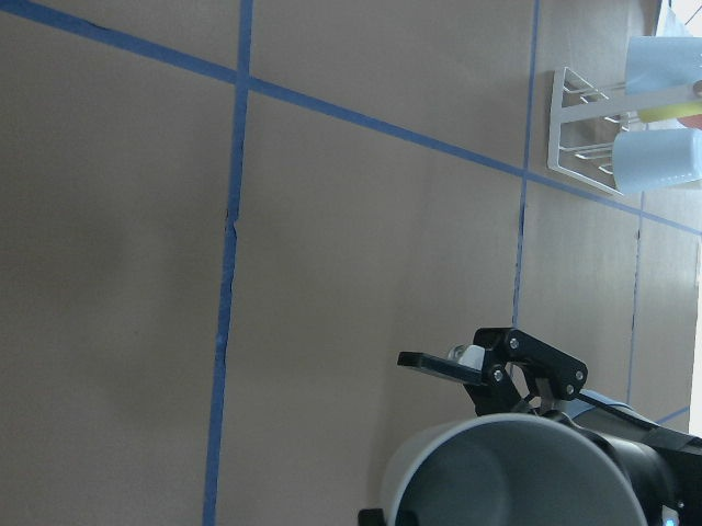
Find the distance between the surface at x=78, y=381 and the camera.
Its depth is about 0.298 metres.
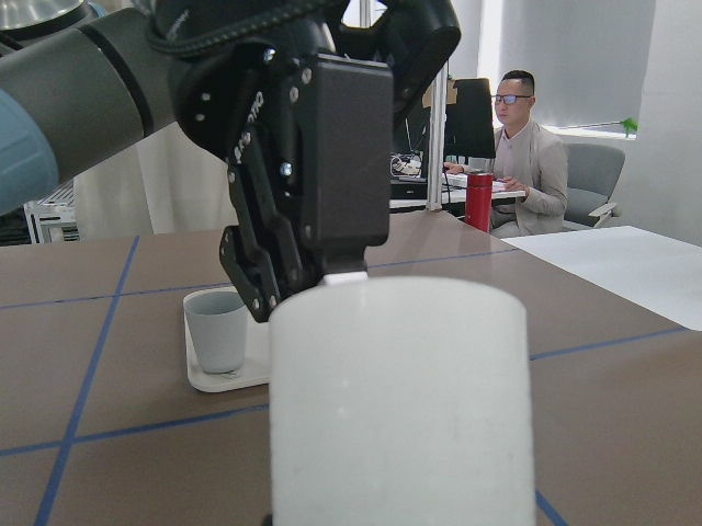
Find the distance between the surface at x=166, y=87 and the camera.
Its depth is about 0.287 metres.
